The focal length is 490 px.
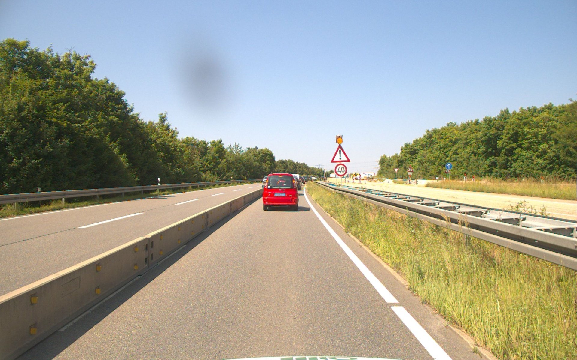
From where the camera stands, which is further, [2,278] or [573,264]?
[2,278]

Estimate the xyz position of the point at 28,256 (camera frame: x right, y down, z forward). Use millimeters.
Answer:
(-4994, 1439, 9165)

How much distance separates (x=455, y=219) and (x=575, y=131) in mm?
55565

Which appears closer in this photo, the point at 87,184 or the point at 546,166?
the point at 87,184

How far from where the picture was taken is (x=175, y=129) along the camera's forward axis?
55879mm

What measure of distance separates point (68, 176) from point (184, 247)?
1825 centimetres

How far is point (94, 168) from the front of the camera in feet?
102

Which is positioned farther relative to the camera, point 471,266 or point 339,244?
point 339,244

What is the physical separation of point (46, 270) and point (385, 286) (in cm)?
552

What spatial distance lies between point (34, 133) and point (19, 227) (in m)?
11.9

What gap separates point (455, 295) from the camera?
514 cm

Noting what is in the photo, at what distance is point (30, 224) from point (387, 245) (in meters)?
11.6

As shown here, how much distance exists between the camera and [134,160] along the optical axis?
41923 mm

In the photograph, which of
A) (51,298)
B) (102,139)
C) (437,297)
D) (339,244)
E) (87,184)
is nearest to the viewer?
(51,298)

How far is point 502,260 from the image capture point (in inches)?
270

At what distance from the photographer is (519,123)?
64321mm

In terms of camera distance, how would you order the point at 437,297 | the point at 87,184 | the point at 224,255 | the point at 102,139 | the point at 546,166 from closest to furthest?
the point at 437,297, the point at 224,255, the point at 87,184, the point at 102,139, the point at 546,166

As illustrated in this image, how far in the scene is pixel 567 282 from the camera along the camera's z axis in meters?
5.11

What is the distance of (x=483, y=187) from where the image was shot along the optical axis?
1464 inches

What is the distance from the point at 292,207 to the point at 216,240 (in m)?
10.6

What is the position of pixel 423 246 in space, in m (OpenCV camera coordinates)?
(2.07, 1.06, 7.71)

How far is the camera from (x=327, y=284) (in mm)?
7038

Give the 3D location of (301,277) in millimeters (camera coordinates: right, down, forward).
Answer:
(133, 1490, 7501)
